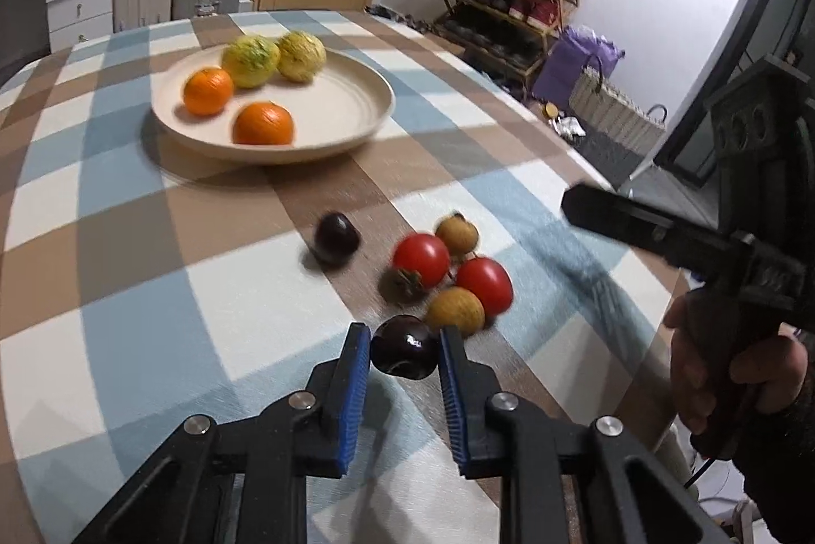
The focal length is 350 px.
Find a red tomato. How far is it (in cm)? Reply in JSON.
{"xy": [480, 275], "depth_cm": 19.9}
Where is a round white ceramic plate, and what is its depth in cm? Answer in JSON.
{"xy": [348, 101], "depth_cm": 33.1}
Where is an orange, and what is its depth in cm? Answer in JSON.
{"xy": [209, 89], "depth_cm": 24.0}
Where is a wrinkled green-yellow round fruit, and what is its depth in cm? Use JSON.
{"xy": [250, 58], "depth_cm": 27.2}
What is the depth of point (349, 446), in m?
0.071
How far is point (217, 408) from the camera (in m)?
0.134
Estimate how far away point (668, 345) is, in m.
0.252
